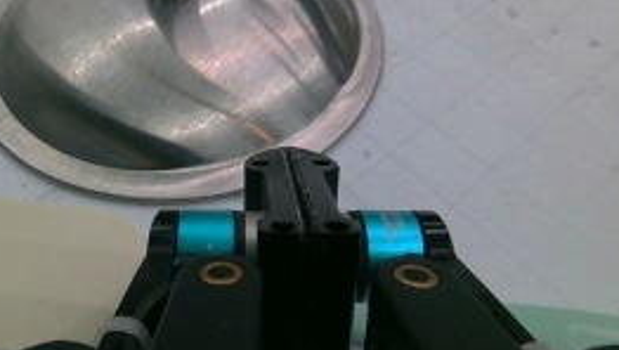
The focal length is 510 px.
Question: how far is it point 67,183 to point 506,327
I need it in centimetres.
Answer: 12.3 centimetres

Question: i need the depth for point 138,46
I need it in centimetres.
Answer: 17.2 centimetres

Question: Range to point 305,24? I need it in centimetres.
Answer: 18.8 centimetres

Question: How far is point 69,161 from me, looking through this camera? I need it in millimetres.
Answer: 145 millimetres

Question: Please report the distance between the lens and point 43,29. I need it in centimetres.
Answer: 17.4 centimetres

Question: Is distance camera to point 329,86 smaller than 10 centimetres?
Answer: no

